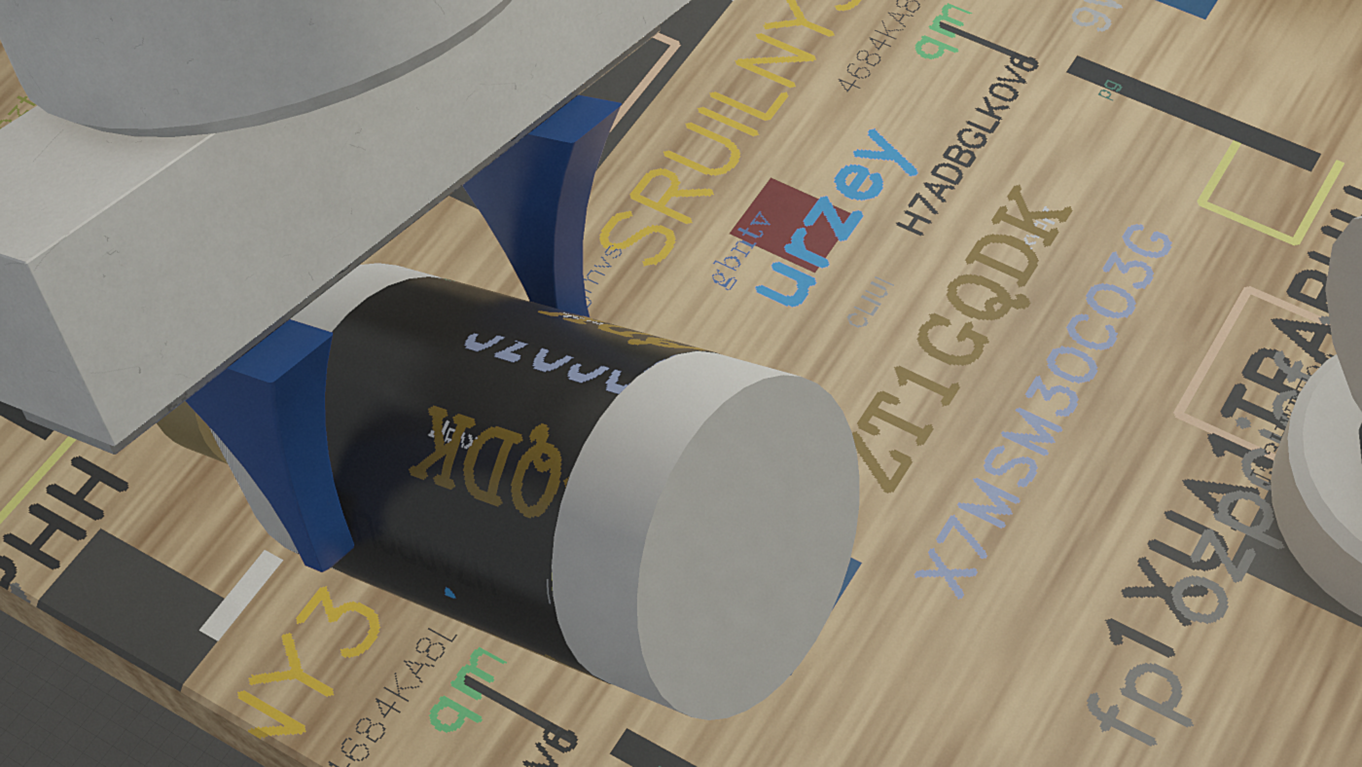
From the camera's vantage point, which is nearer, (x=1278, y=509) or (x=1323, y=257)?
(x=1278, y=509)

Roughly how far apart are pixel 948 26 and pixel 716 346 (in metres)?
0.18

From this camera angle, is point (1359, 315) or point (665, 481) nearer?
point (665, 481)

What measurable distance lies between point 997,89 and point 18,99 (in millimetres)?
385

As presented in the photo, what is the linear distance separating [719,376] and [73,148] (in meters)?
0.09

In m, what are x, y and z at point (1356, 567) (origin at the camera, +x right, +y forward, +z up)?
(0.215, 0.676, -0.059)

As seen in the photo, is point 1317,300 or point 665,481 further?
point 1317,300

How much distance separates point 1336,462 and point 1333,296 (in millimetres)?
69

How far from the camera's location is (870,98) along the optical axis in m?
0.83

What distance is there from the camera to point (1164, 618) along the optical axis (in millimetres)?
698

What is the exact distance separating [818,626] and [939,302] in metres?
0.48

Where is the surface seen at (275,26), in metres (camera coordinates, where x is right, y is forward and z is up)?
(-0.046, 0.244, 0.041)

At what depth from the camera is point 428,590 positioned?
0.994 ft

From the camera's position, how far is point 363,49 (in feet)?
0.82

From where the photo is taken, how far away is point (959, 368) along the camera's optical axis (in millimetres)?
756

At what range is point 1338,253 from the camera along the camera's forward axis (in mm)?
636

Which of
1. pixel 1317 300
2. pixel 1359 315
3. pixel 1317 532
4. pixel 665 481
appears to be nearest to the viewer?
pixel 665 481

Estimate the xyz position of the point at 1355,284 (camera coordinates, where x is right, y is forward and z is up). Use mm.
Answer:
(200, 631, 29)

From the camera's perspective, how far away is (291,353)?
274 mm

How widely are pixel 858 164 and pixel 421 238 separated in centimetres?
16.8

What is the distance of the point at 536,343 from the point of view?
0.30m

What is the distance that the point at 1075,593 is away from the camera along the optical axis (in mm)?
704

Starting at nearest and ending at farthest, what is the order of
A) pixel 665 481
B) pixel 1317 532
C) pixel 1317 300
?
pixel 665 481, pixel 1317 532, pixel 1317 300
